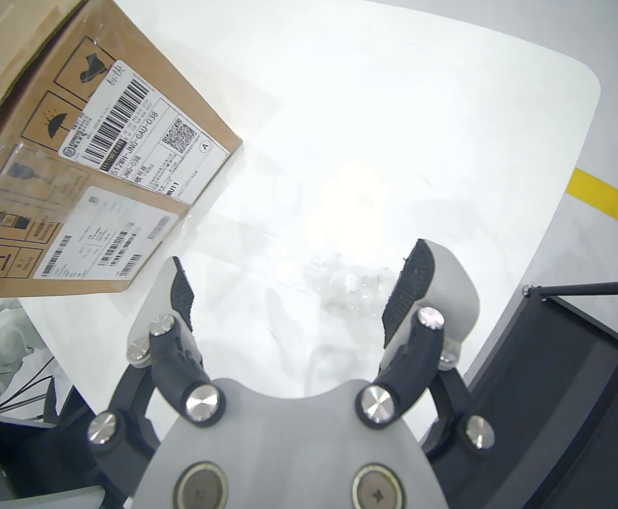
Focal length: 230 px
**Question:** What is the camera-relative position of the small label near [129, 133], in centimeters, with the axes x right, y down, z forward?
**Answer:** (-12.8, -8.5, 16.8)

